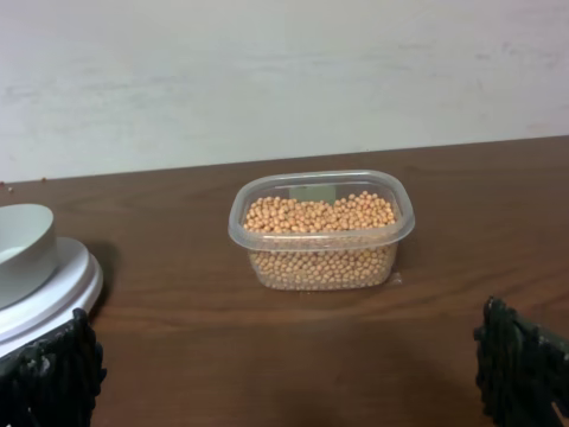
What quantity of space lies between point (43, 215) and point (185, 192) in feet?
0.703

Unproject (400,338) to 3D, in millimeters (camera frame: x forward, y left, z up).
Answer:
(299, -90, -97)

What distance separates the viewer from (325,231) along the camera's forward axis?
13.27 inches

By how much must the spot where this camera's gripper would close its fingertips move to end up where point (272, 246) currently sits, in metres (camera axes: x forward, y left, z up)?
(0.214, 0.009, 0.008)

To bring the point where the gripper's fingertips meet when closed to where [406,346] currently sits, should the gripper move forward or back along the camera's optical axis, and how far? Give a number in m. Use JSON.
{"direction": "forward", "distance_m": 0.197}

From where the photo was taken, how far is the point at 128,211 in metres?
0.522

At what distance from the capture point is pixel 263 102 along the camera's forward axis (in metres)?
0.578

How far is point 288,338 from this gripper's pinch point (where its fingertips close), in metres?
0.225

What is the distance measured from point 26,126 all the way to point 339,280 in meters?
0.559

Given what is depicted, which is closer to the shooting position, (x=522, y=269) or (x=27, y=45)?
(x=522, y=269)

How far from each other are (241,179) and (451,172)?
296 mm

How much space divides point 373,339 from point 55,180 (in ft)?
1.944

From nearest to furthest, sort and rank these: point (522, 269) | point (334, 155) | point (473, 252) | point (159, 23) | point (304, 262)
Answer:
point (304, 262) < point (522, 269) < point (473, 252) < point (159, 23) < point (334, 155)

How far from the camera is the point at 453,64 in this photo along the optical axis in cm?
54.9

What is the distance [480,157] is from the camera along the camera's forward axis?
1.844ft

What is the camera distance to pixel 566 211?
1.392 feet

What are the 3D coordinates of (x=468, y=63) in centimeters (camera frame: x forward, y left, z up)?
(54.8, -26.4, 21.4)

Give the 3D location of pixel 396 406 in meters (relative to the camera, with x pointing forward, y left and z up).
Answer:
(0.253, -0.074, -0.127)

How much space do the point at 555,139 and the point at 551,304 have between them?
387 millimetres

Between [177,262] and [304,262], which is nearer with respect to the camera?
[304,262]

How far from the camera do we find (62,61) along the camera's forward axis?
0.547 m

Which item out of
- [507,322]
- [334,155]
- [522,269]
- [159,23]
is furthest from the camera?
[334,155]

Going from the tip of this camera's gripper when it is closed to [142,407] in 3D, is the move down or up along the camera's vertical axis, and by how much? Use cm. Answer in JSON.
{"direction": "down", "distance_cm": 10.3}

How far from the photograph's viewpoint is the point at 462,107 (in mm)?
581

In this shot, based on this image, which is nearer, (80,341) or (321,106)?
(80,341)

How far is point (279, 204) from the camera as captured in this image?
15.03 inches

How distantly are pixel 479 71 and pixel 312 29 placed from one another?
0.250 metres
